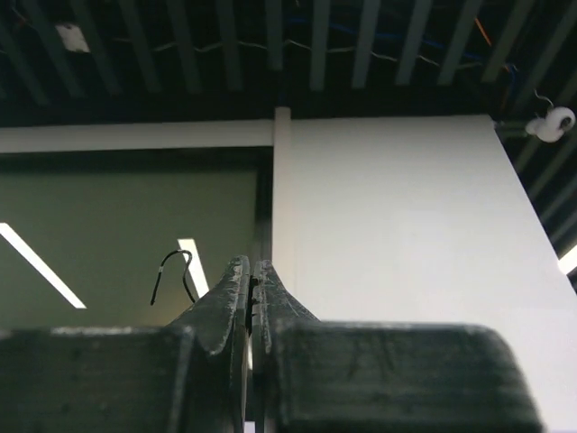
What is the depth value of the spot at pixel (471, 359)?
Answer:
3.4 cm
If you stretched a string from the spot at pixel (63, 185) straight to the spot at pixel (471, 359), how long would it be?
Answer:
132.8 cm
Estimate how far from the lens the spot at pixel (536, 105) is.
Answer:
120.7 cm
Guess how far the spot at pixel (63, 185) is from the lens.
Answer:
115.0 cm
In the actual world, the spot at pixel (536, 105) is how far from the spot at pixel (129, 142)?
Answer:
123.4 cm
